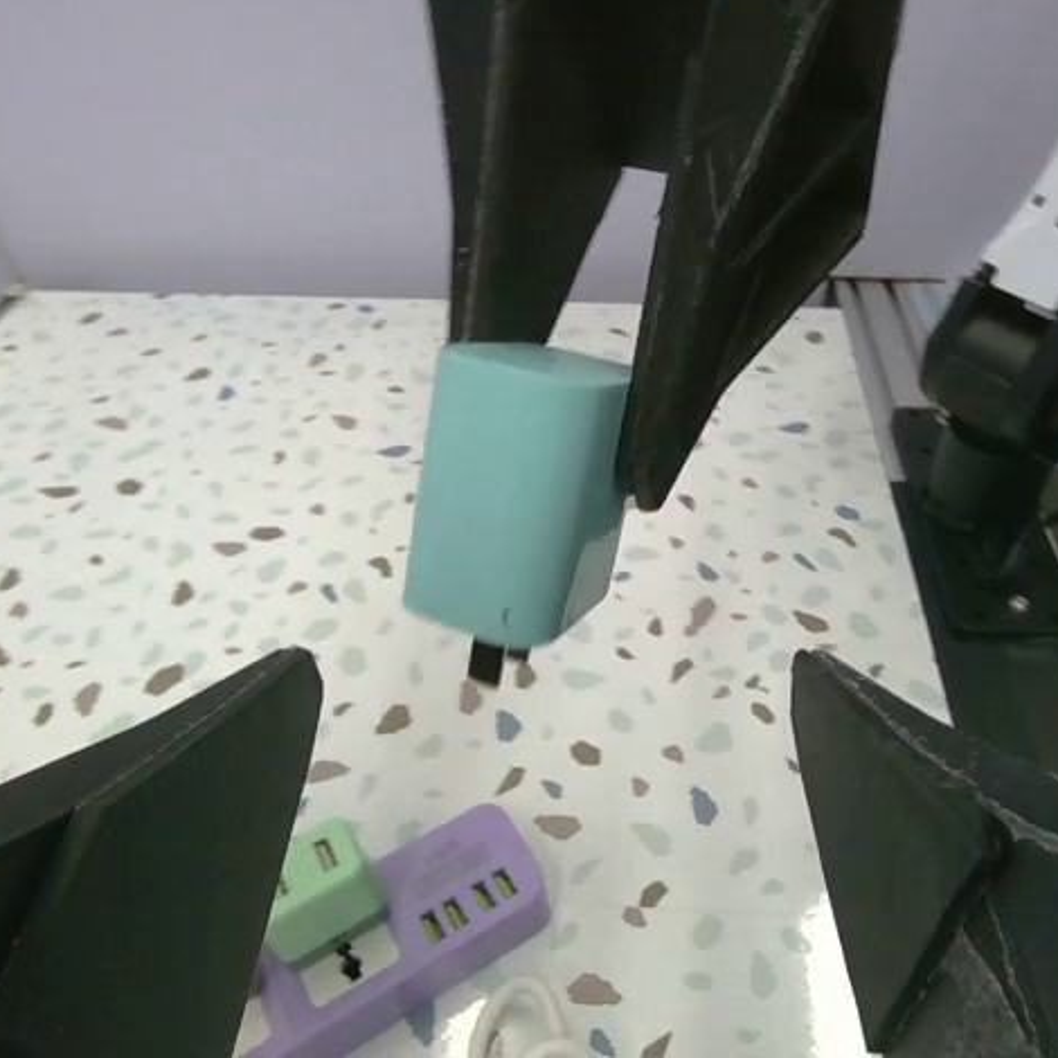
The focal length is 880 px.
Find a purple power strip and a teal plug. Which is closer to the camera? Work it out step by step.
Purple power strip: at (437, 872), depth: about 34.8 cm
Teal plug: at (518, 500), depth: about 13.0 cm
Comparison: 13.0 < 34.8
Closer: teal plug
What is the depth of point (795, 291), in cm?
16.7
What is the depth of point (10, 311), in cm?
74.0
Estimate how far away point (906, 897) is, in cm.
9.5
